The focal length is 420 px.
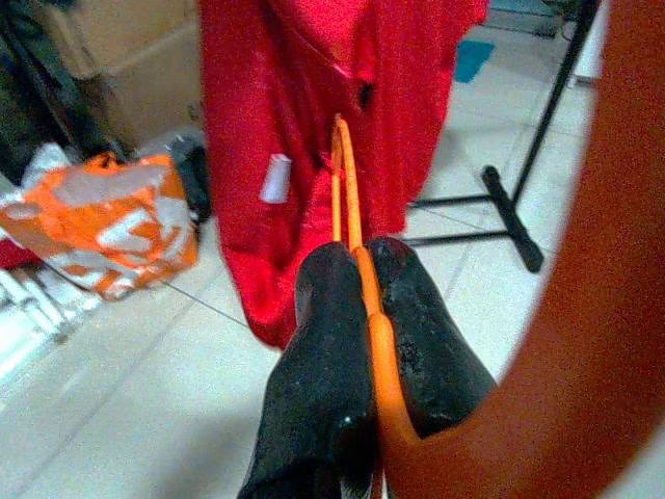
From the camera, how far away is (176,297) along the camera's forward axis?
101.1cm

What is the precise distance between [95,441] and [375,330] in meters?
0.965

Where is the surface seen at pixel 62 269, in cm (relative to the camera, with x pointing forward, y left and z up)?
(96.1, 61.8, -5.5)

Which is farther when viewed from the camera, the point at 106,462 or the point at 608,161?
the point at 106,462

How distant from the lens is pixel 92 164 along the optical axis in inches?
36.41

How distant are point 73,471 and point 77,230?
0.467 metres

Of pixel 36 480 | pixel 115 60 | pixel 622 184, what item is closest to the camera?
pixel 622 184

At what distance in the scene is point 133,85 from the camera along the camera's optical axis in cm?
103.1

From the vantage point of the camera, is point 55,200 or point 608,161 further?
point 55,200

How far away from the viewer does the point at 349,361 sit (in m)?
0.061

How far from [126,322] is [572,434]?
1076 millimetres

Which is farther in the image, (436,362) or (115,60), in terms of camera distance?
(115,60)

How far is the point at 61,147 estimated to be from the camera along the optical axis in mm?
1151

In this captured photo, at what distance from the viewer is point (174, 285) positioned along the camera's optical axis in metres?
1.035

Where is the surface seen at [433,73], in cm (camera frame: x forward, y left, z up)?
(74.4, -18.0, 30.6)

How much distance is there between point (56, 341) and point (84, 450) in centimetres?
28.8

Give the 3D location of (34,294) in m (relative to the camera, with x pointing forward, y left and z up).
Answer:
(1.004, 0.712, -0.117)

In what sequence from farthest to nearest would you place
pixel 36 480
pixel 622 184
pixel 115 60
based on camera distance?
pixel 115 60
pixel 36 480
pixel 622 184

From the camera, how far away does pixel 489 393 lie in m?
0.062

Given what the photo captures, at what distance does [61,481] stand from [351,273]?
3.188 ft

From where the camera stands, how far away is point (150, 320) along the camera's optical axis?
0.979 metres

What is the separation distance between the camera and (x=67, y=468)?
0.800 metres

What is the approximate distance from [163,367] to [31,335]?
35.2 centimetres
